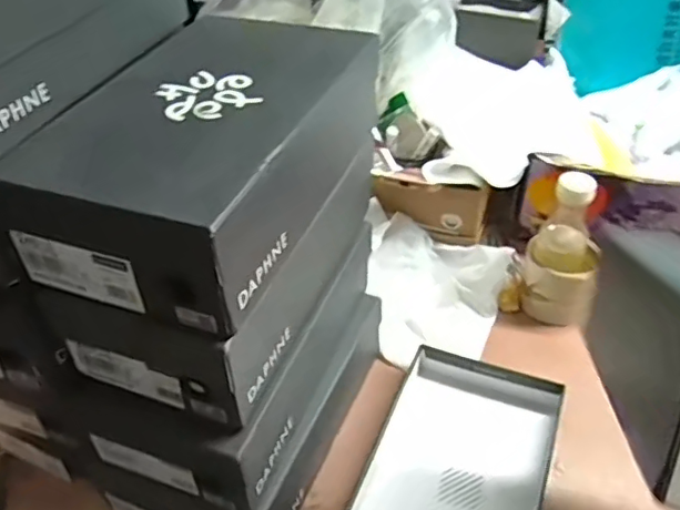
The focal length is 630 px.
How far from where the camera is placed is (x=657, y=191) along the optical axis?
30.82 inches

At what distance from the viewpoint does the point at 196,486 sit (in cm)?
51.6

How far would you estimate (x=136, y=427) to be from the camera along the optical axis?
0.508 meters

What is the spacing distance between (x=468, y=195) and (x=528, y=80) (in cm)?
27.0

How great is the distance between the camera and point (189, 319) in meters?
0.416

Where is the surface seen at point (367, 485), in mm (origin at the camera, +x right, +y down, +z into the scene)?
(28, 232, 633)

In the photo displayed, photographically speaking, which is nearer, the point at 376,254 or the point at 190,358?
the point at 190,358

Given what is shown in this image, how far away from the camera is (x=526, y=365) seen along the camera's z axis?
788 mm

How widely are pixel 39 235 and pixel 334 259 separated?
0.255 metres

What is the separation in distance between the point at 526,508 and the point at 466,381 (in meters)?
0.151

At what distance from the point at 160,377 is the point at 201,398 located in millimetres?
35

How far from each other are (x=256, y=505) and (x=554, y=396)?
34.3 centimetres

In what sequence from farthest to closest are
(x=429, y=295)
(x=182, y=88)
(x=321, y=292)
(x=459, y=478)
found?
(x=429, y=295)
(x=459, y=478)
(x=321, y=292)
(x=182, y=88)

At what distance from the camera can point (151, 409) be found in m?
0.492

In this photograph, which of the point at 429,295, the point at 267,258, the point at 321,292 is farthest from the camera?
the point at 429,295

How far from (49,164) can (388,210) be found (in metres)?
0.543

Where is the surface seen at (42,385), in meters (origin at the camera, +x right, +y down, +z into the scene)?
(-0.240, 0.105, 0.501)

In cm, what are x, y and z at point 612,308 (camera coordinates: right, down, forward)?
(22.7, 4.5, 52.7)

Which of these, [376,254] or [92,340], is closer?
[92,340]

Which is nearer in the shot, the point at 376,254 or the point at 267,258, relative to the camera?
the point at 267,258

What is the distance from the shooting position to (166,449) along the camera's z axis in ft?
1.664

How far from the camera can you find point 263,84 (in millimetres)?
486

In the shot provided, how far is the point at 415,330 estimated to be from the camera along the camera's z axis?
78.2cm
